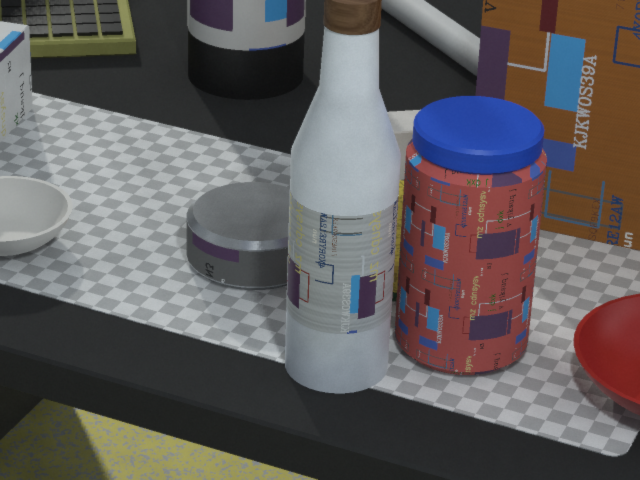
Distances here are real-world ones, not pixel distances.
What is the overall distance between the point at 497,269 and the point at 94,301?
0.26 m

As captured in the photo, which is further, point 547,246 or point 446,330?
point 547,246

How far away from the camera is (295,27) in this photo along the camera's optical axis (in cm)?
140.6

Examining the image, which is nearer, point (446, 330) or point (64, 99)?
point (446, 330)

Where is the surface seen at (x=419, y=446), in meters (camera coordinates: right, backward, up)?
(0.054, -1.039, -0.113)

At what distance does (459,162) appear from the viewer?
1.03 m

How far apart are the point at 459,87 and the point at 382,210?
0.43 metres

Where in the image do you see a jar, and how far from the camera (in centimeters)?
(469, 234), 104.8 centimeters

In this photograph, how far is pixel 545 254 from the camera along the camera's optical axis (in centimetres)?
122.6

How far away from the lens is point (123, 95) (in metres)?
1.41

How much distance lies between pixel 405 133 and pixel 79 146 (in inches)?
9.13

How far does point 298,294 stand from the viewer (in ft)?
3.48

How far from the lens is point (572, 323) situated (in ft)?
3.79

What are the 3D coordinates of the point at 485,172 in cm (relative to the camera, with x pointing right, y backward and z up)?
(9.0, -103.2, 3.7)

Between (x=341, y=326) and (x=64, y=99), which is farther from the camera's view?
(x=64, y=99)

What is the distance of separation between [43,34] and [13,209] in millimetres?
264

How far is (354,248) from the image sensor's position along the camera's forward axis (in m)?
1.03

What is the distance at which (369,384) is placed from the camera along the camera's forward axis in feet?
3.56
